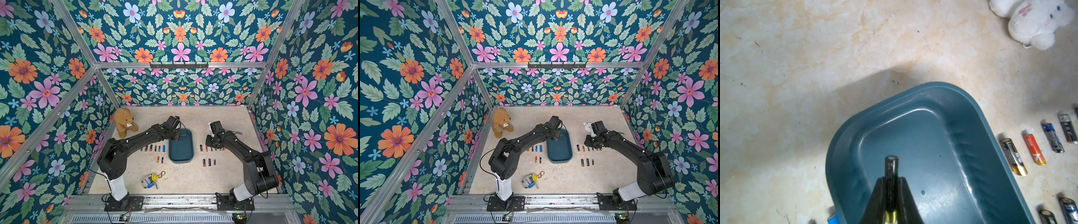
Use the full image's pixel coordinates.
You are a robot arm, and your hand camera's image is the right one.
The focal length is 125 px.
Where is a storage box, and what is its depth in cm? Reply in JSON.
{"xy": [971, 139], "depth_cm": 15.3}
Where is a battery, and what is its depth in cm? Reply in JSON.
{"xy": [891, 171], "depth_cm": 8.7}
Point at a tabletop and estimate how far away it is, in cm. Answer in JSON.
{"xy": [816, 58], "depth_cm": 19.4}
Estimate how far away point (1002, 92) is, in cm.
20.0
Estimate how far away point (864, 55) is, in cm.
19.8
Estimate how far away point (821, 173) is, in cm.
17.6
